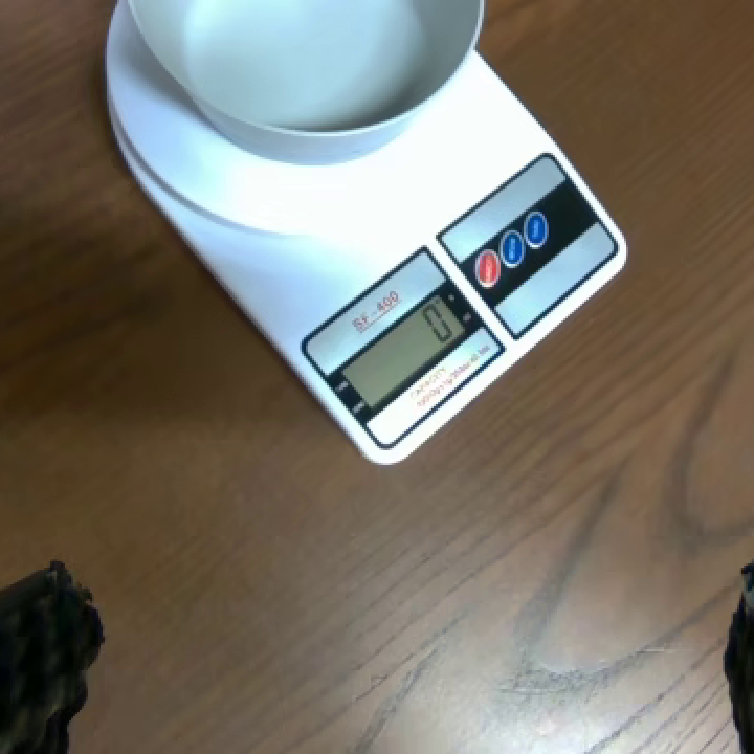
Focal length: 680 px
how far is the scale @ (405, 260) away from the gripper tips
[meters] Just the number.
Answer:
0.201
